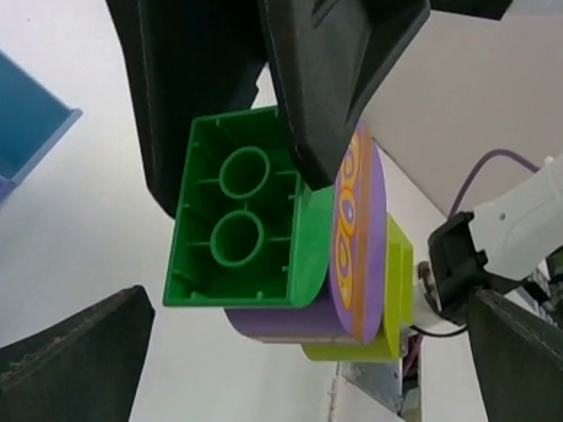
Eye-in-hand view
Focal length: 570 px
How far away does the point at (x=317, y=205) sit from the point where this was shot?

125 millimeters

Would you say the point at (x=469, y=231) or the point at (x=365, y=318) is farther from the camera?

the point at (x=469, y=231)

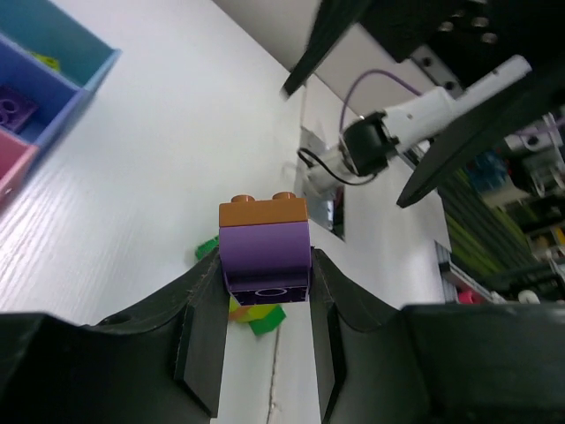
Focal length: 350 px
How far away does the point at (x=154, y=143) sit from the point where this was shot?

426 millimeters

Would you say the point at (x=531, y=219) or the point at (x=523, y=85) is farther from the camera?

the point at (x=531, y=219)

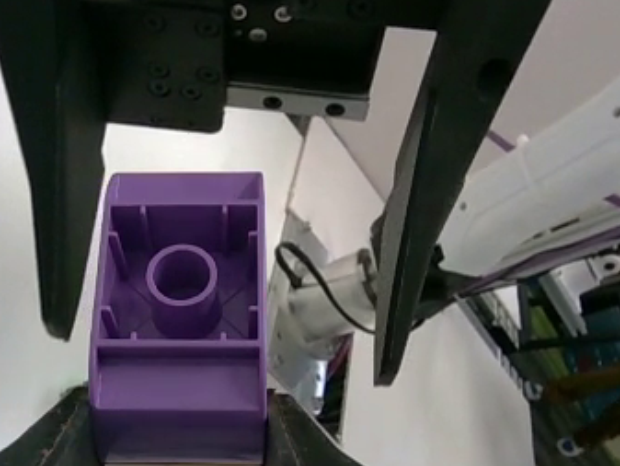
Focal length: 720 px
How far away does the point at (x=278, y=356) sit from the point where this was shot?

609 millimeters

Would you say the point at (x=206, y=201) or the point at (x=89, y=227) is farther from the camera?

the point at (x=89, y=227)

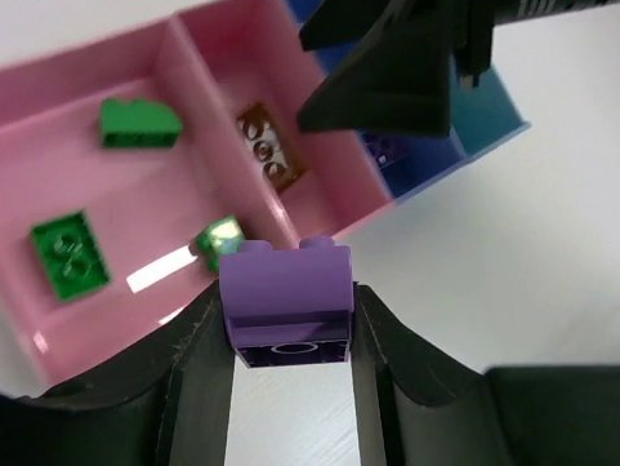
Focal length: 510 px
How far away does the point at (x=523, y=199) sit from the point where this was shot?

475 millimeters

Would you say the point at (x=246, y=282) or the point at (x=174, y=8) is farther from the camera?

the point at (x=174, y=8)

